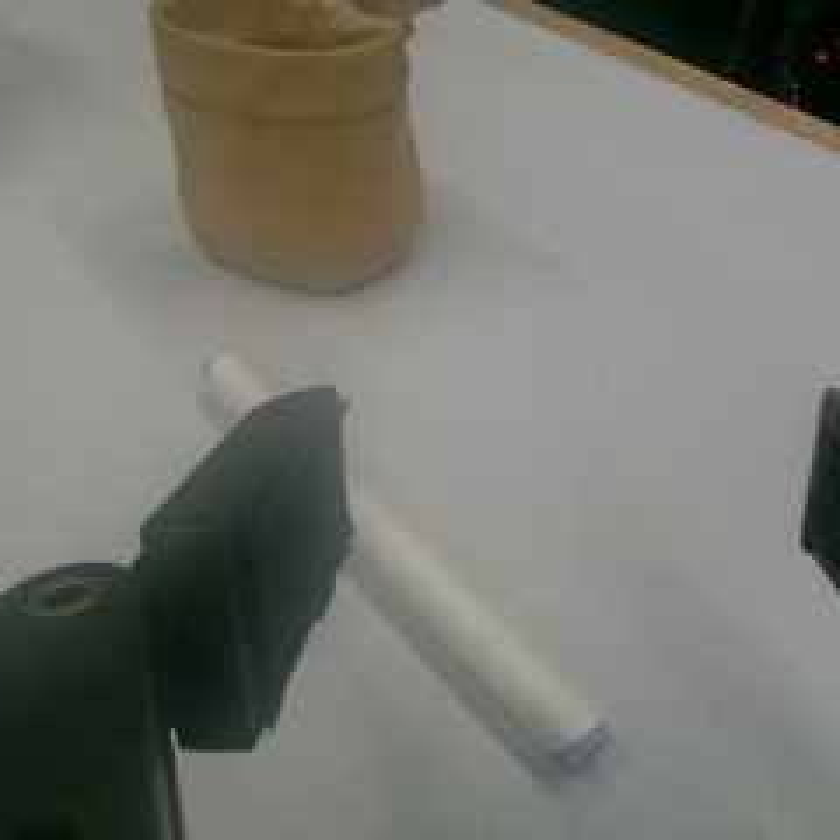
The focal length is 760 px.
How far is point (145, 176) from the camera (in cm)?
30.8
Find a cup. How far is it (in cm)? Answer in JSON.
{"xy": [295, 159], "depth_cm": 22.9}
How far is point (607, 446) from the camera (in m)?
0.220
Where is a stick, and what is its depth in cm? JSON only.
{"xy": [442, 614], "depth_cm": 16.2}
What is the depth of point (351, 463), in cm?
20.5
